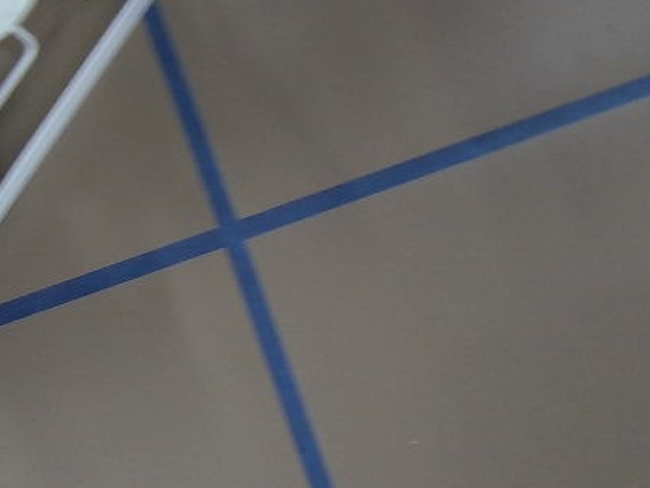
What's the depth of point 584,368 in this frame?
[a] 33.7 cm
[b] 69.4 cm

a

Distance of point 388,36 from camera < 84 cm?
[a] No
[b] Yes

b

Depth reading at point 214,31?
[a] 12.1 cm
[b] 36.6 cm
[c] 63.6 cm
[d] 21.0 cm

b

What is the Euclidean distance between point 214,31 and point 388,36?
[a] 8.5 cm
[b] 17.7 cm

a

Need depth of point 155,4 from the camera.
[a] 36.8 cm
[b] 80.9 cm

a

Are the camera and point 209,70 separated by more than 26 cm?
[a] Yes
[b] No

a

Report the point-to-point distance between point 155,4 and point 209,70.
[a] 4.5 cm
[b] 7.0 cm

a

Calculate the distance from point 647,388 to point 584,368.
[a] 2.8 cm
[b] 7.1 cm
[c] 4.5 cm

a

